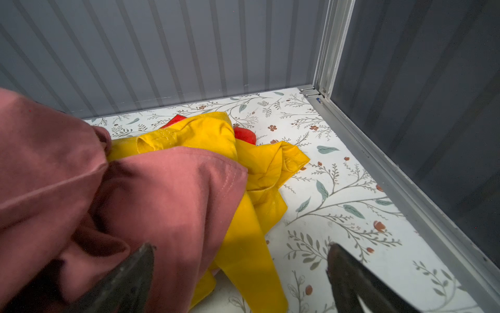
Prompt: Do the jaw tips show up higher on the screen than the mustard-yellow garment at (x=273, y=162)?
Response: No

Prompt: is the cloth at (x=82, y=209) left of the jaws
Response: Yes

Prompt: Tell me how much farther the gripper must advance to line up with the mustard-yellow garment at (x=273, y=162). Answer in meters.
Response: 0.149

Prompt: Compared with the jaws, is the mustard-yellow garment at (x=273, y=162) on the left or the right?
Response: right

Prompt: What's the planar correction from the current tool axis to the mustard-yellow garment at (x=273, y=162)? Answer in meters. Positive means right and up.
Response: [0.046, -0.033]

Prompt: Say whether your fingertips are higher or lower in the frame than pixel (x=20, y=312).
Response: Higher

